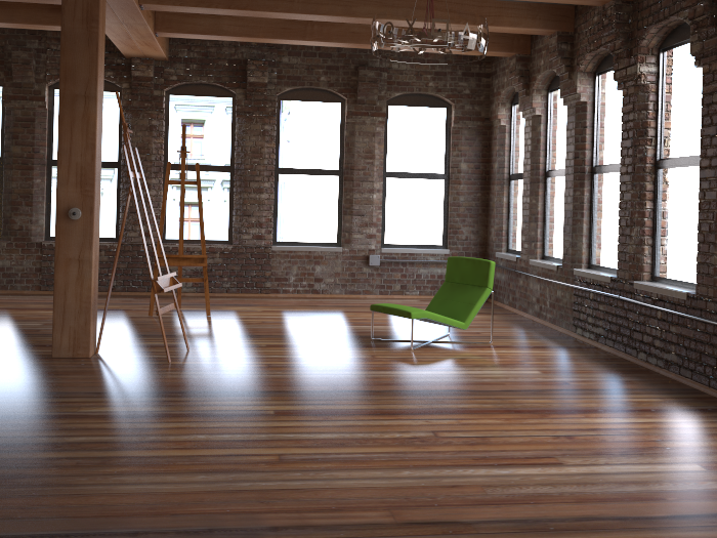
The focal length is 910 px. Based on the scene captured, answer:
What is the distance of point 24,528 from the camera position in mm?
3620

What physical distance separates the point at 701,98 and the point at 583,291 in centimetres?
256

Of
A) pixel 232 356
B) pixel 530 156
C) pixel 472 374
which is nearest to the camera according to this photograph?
pixel 472 374

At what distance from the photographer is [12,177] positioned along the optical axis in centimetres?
1182

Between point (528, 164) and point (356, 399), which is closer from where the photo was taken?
point (356, 399)

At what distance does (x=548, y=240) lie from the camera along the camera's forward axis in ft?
34.4

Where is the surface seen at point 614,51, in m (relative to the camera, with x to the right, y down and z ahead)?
(2.30, -1.95, 7.96)

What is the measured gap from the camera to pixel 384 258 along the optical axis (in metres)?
12.5

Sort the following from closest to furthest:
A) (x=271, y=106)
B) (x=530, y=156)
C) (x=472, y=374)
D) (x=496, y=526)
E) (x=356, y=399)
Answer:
(x=496, y=526) < (x=356, y=399) < (x=472, y=374) < (x=530, y=156) < (x=271, y=106)

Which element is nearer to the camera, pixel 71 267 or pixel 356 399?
pixel 356 399

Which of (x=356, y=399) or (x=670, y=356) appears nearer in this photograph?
(x=356, y=399)

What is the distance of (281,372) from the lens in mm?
6913

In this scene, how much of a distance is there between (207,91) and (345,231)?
2.64 metres

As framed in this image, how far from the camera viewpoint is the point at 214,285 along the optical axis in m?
12.2

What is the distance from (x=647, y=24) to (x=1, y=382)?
224 inches

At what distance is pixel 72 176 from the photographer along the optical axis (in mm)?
7225

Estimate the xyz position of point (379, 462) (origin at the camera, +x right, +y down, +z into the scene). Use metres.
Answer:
(0.11, 0.96, 4.58)

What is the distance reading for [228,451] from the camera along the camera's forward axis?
474 cm

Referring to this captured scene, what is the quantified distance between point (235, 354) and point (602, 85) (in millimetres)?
4498

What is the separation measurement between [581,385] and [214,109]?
23.9 feet

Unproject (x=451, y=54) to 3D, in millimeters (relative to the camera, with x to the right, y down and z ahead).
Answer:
(668, -1545, 6448)

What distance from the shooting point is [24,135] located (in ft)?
38.7

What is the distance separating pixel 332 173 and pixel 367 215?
0.75 meters
